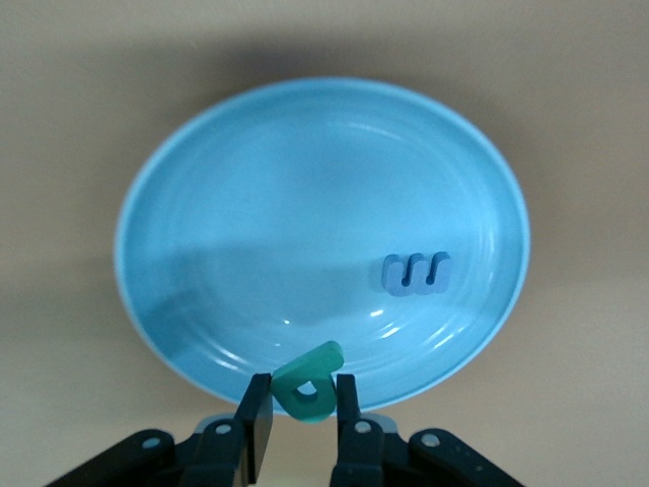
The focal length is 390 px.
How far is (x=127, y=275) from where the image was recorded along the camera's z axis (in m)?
0.183

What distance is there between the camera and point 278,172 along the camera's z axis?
0.590 ft

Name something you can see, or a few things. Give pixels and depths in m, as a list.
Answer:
- round blue plate (203, 203): 0.184 m

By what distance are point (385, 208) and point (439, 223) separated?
1.16 inches

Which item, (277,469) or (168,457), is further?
(277,469)

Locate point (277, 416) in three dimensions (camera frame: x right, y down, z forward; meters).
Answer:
(-0.036, 0.120, 0.280)

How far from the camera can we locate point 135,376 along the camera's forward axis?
0.819 feet

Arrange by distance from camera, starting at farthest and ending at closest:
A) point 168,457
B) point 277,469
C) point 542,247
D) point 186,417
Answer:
point 277,469, point 186,417, point 542,247, point 168,457

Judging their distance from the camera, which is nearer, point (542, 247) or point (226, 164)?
point (226, 164)

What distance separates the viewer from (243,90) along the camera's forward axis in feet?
0.544

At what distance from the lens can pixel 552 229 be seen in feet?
0.706

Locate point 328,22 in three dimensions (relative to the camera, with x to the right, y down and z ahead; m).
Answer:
(0.000, -0.089, 0.155)

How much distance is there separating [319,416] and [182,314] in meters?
0.106

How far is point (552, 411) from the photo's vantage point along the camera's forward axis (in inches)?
12.03

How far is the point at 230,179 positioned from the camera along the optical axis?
17.9cm

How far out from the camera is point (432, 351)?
23.2 centimetres

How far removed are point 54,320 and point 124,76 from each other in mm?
146

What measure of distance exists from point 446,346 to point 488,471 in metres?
0.136
